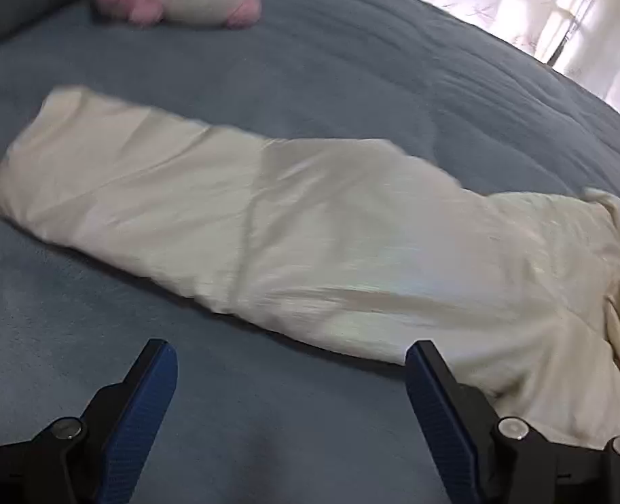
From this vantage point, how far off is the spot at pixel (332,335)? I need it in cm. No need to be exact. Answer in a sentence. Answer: The spot at pixel (332,335) is at a depth of 27 cm.
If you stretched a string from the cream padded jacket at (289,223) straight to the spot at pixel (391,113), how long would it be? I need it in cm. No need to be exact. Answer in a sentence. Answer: Measured in 3D, the distance from the cream padded jacket at (289,223) to the spot at pixel (391,113) is 35 cm.
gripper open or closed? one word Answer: Open
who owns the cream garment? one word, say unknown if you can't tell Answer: Unknown
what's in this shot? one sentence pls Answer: A cream garment with a sleeve stretched out lies on a dark blue-grey fabric surface, with two gripper fingers in the foreground and part of a pink and pale item at the top edge.
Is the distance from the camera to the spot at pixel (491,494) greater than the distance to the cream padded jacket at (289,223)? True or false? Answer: false
